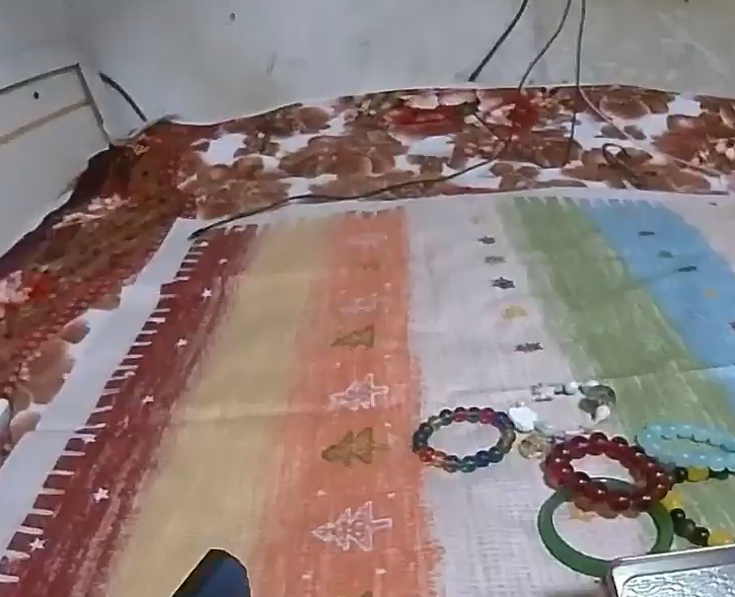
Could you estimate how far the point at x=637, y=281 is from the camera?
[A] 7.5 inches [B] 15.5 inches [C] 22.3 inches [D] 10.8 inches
C
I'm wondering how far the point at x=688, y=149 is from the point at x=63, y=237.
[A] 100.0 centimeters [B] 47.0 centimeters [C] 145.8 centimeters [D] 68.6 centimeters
A
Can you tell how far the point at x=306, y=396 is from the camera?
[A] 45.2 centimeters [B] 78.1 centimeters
A
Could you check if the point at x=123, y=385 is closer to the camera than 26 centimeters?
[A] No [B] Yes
A
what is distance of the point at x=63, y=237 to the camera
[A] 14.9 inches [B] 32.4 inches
B
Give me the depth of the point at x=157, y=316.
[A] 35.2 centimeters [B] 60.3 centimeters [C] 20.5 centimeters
B
